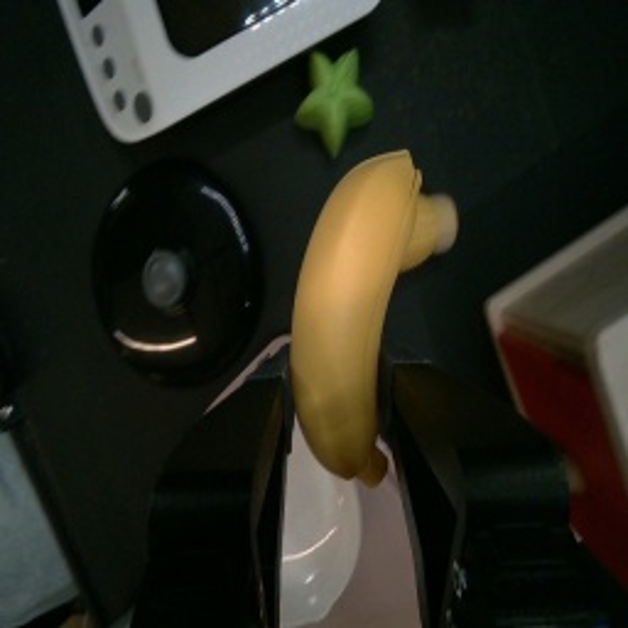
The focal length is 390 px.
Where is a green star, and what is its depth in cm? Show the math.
Position in the image: (332, 99)
Edge pixels: (308, 94), (372, 111)
Span in the image = sqrt((372 - 308)**2 + (111 - 94)**2) = 66 px
Physical span ~ 4.0 cm
Depth = focal length * physical span / span in the image = 390 * 4.0 / 66 = 23.6 cm
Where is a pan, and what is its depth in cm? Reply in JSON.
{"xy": [300, 545], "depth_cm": 25.1}
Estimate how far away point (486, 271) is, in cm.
26.1
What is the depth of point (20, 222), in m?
0.246
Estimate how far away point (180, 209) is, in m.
0.220
